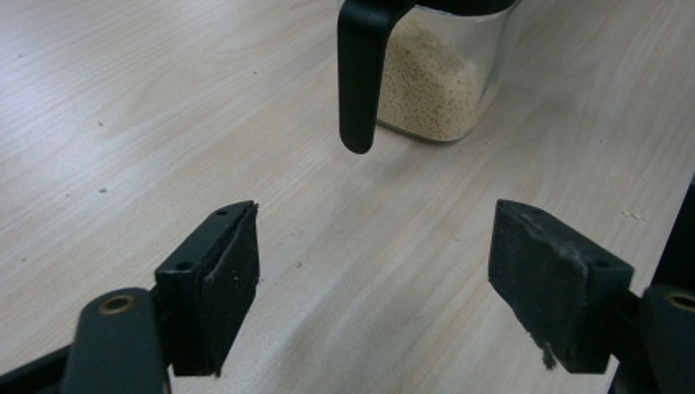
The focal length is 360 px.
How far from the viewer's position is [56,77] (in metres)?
0.227

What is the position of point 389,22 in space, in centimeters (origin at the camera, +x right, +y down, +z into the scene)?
(1.3, -5.6, 11.4)

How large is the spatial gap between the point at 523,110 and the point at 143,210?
0.644ft

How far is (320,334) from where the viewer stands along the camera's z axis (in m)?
0.127

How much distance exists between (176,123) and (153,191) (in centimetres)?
4.7

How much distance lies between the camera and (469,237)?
147 millimetres

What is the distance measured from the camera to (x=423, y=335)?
12.4 centimetres

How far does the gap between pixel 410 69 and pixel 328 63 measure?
0.282 ft

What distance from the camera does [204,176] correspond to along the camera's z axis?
17.2 cm

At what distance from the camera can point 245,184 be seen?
168 mm

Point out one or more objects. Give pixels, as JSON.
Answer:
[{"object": "black-handled glass jar", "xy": [428, 73]}]

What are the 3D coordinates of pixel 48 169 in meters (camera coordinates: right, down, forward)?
(-0.153, -0.014, 0.180)

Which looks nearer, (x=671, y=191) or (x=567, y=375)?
(x=567, y=375)

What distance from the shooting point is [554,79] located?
7.97 inches

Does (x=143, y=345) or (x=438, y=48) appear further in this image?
(x=438, y=48)

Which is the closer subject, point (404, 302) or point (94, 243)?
point (404, 302)

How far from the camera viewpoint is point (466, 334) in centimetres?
12.4

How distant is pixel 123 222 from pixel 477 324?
0.154m
